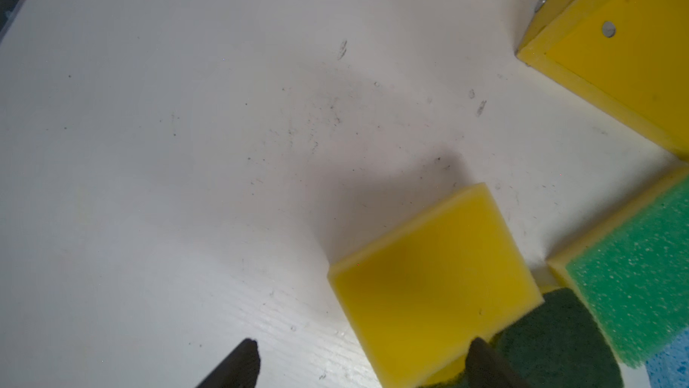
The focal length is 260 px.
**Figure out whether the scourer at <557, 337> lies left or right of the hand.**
Right

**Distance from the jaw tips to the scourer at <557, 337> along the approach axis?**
~3.6 centimetres

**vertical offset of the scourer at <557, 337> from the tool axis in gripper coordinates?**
Down: 4.1 centimetres

